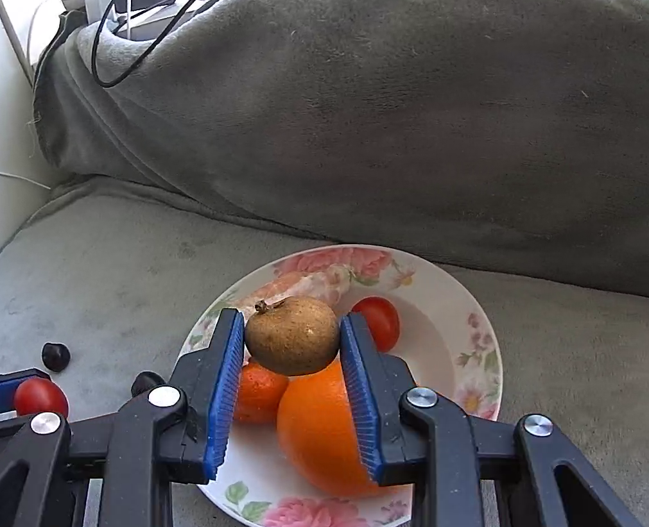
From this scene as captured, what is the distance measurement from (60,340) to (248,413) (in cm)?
21.0

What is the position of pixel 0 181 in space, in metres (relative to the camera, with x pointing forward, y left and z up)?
(0.388, 0.430, 0.099)

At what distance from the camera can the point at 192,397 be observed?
8.1 centimetres

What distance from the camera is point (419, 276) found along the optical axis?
23.9 centimetres

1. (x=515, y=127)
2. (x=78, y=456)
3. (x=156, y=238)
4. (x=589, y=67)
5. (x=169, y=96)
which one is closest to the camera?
(x=78, y=456)

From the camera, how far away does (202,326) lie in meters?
0.238

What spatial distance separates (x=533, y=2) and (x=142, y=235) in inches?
14.74

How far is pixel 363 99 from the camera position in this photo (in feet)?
0.662

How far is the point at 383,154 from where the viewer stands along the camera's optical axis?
0.230 meters

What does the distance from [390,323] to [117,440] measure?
0.573 feet

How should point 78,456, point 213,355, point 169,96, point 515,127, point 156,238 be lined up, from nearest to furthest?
point 78,456, point 213,355, point 515,127, point 169,96, point 156,238

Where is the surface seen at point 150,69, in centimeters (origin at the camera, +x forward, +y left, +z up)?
(22.3, 11.5, 12.9)

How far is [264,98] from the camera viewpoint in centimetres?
22.1

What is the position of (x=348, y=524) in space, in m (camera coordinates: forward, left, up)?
(0.149, -0.014, -0.118)

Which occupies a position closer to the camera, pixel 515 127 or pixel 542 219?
pixel 515 127

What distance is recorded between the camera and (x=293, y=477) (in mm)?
182

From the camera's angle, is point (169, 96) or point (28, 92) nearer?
point (169, 96)

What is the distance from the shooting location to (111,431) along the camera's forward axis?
7.0 centimetres

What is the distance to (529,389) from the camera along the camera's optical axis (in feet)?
0.658

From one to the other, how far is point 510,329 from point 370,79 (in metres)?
0.172

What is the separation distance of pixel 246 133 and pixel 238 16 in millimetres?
81

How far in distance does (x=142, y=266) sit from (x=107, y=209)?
0.430 feet

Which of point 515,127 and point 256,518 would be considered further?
point 515,127
